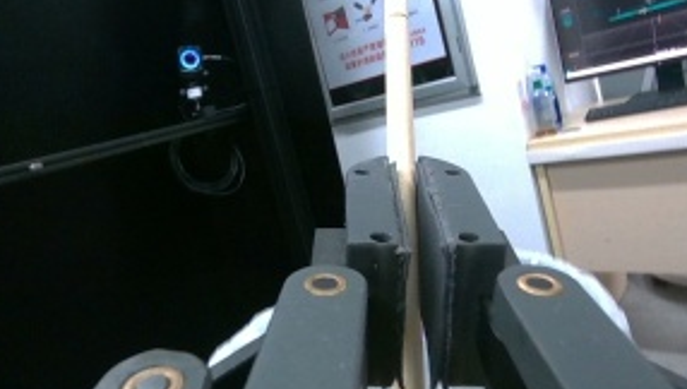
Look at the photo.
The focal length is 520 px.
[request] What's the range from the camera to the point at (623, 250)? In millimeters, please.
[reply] 1454 millimeters.
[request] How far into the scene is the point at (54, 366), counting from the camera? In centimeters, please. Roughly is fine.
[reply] 138 centimeters.
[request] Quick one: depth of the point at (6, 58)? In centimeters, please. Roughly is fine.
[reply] 128 centimeters.
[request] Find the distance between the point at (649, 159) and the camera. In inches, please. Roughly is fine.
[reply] 52 inches.
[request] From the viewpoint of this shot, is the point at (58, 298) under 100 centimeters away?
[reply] No.
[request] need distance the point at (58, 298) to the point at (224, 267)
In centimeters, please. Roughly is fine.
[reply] 50 centimeters.
